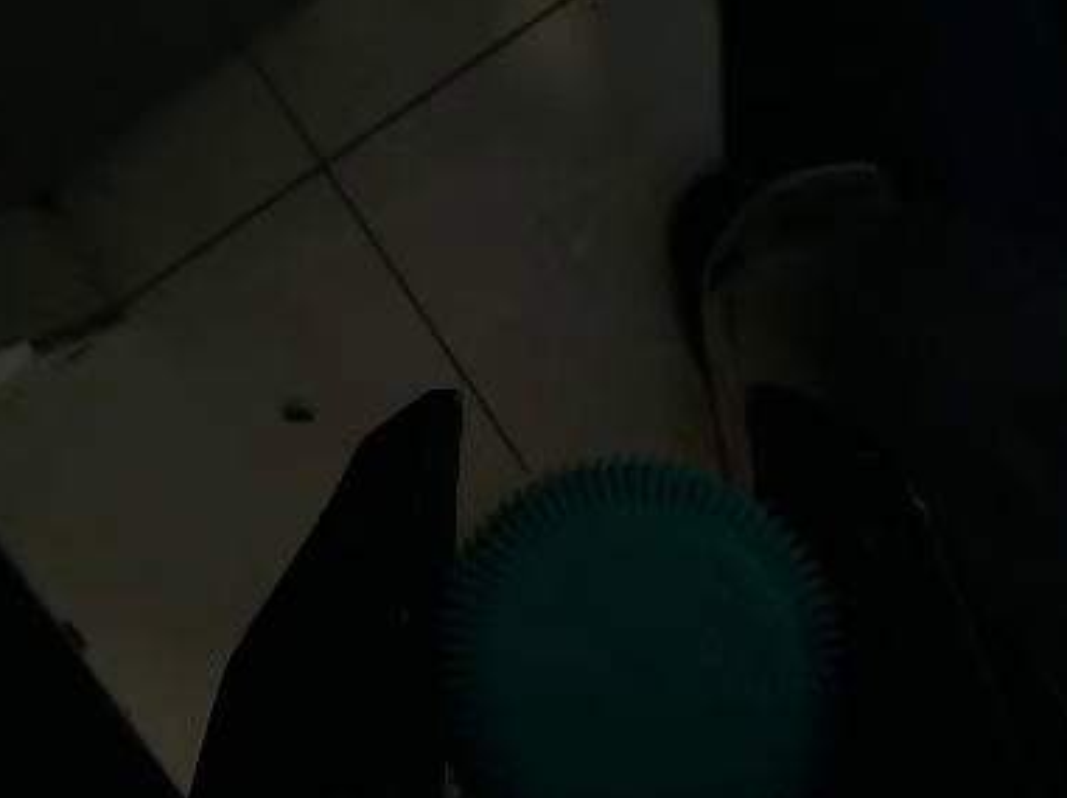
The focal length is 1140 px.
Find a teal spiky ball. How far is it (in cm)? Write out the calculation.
Pixel: (642, 642)
Opposite edges: (447, 661), (828, 708)
Size in pixels = sqrt((828 - 447)^2 + (708 - 661)^2) = 384 px
Physical size: about 2.4 cm
Depth = focal length * physical size / size in pixels = 1140 * 2.4 / 384 = 7.1 cm
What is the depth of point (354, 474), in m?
0.092
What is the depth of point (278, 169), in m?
0.640
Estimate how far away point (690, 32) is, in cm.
60.9
